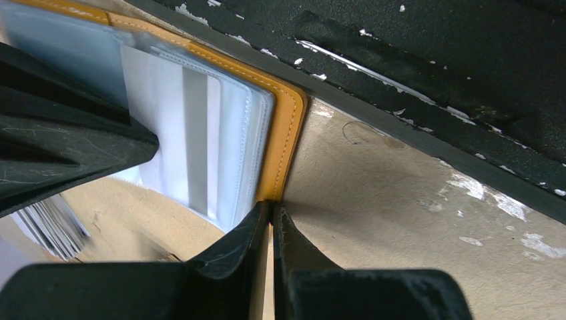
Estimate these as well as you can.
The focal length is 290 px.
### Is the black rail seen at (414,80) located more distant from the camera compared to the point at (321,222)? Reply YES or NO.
NO

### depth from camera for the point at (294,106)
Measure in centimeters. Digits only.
11.2

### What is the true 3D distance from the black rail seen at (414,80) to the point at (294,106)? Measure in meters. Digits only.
0.044

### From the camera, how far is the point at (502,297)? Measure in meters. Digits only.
0.114

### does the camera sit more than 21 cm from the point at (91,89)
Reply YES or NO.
NO

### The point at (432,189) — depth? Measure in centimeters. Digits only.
10.6

